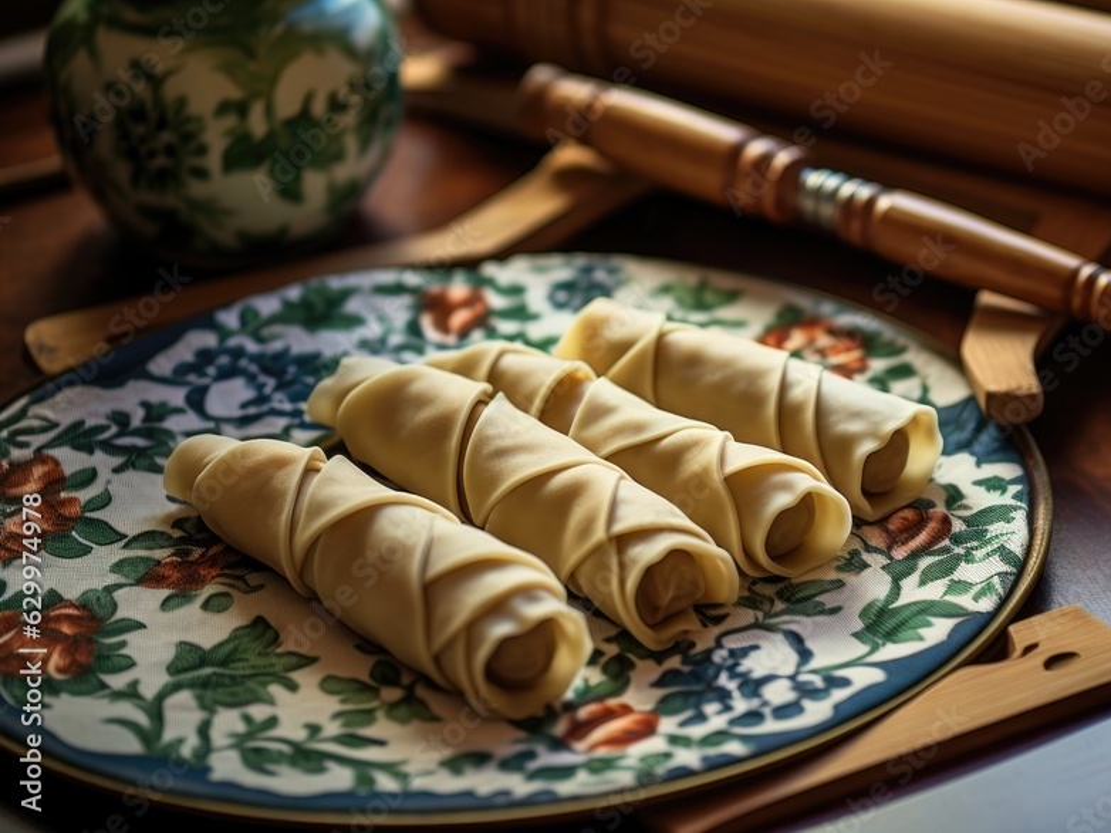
Operator: Camera-to-surface at column 314, row 171 range? Give it in metres.
Robot: about 0.658 m
Operator: how much behind the unrolled dough roll @ column 529, row 491 is the wooden rolling pin @ column 826, row 195
Give it in metres.
Robot: about 0.105 m
Operator: Depth estimate for the surface at column 331, row 114, please. Give it in metres.
Robot: about 0.653 m
Operator: What distance separates the surface at column 884, row 130 from the camera? Give it in metres.
Robot: about 0.678 m
Operator: is the camera less than 0.4 m away from the surface at column 226, row 563
Robot: no
Operator: What's the as-the-crow-flies distance from the surface at column 331, row 114 to the unrolled dough roll @ column 529, row 491? Give it in metres.
Robot: about 0.170 m
Operator: Now find how far the surface at column 884, row 130 is from the surface at column 226, row 563. Give it in metres.
Robot: about 0.251 m
